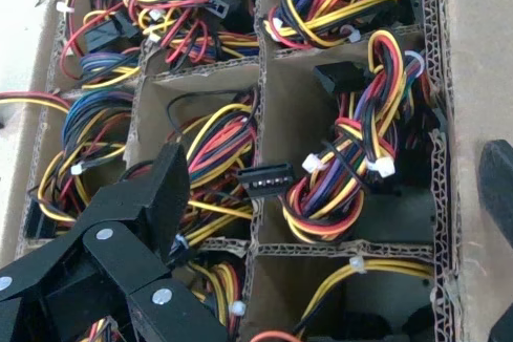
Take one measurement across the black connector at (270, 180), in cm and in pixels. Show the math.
Real span ≈ 2.2 cm
Edge pixels: (243, 184), (295, 177)
Span in the image = √((295 − 243)² + (184 − 177)²) = 52 px
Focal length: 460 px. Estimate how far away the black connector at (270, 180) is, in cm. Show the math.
Distance = focal length × real span / span in the image = 460 × 2.2 / 52 = 19.5 cm
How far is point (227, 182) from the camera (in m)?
0.227
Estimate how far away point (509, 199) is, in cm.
13.1
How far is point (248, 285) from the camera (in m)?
0.192
